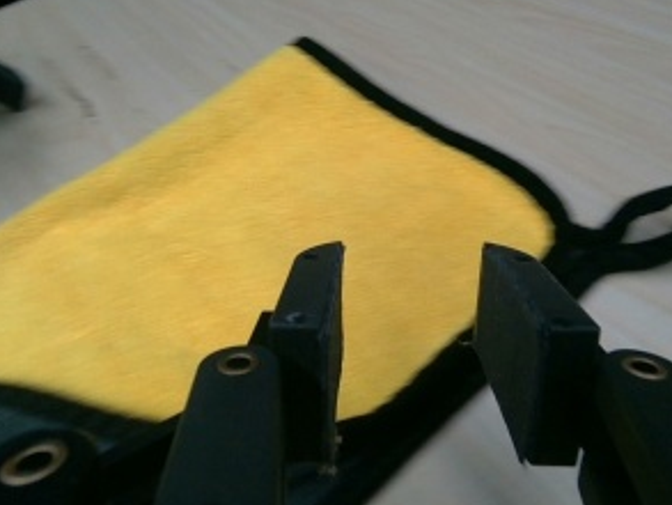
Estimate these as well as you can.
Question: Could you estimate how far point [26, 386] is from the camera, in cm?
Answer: About 17.8 centimeters.

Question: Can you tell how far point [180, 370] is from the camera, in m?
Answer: About 0.174 meters.

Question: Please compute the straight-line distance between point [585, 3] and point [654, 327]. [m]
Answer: About 0.214 meters.

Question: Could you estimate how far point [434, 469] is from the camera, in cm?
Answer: About 14.9 centimeters.

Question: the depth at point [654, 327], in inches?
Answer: About 6.4 inches.

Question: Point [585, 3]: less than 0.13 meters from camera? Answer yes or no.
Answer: No.

